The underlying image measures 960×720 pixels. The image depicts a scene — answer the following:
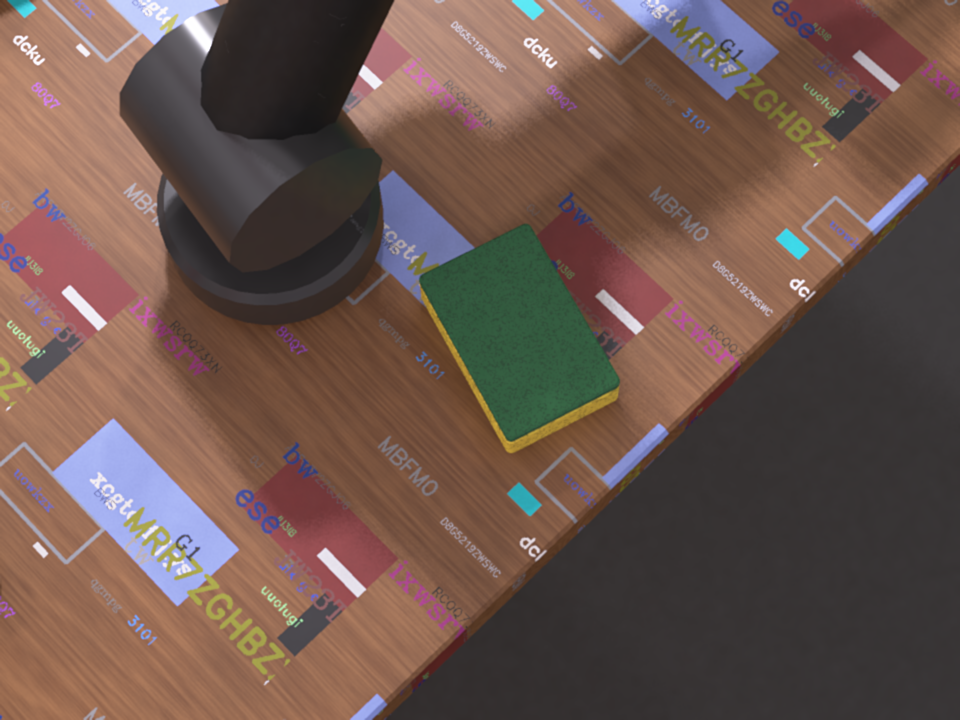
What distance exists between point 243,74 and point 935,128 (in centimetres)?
36.2

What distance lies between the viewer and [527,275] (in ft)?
3.12

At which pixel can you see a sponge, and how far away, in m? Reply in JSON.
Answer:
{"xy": [519, 338], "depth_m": 0.942}

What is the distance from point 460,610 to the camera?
928mm

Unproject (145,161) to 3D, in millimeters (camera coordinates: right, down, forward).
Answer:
(-164, -97, 1002)

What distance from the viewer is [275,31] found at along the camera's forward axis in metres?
0.81

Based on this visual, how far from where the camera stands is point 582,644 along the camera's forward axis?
1597 mm

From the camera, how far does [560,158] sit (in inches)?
39.32

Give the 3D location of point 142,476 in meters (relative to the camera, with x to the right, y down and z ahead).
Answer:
(-0.157, 0.054, 0.950)

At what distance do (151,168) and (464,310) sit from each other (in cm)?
17.7

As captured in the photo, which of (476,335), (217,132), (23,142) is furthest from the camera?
(23,142)

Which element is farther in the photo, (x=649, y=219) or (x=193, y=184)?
(x=649, y=219)

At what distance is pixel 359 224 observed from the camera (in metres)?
0.95

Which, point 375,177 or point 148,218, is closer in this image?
point 375,177

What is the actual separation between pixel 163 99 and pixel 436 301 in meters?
0.16

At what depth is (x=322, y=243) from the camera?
949 millimetres

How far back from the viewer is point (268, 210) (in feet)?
2.81

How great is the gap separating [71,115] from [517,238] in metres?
0.23
